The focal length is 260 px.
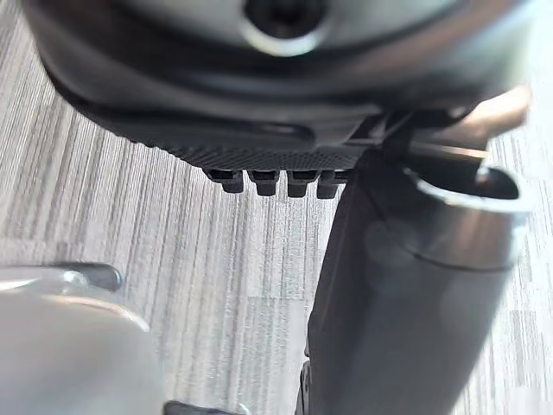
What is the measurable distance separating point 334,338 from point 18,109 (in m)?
0.72

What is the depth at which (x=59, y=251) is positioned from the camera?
0.47 metres

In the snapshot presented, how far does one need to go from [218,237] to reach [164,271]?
0.402ft

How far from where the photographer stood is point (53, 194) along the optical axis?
479 mm

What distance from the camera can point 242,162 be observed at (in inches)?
3.10

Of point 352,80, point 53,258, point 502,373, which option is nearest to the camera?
point 352,80

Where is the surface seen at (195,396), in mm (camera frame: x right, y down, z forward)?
(-180, 338, 498)

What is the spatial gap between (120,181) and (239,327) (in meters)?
0.38

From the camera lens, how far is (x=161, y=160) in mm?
539

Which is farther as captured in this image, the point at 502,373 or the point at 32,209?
the point at 502,373

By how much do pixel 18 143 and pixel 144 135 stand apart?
64.5 cm

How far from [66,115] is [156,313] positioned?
428mm

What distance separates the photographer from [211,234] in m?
0.55

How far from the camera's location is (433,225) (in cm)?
4.0

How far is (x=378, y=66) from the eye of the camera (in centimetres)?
3.8

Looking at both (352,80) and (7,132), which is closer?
(352,80)

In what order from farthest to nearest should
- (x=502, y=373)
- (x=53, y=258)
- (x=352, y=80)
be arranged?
(x=502, y=373)
(x=53, y=258)
(x=352, y=80)

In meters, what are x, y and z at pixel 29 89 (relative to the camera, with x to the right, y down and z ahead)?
(-0.507, -0.258, 0.490)

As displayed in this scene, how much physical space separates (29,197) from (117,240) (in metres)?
0.17

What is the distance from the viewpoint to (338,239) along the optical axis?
56 millimetres

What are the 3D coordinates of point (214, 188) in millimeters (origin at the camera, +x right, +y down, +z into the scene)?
(-161, -72, 560)

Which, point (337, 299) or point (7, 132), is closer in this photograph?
point (337, 299)

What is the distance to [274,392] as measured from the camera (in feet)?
1.78
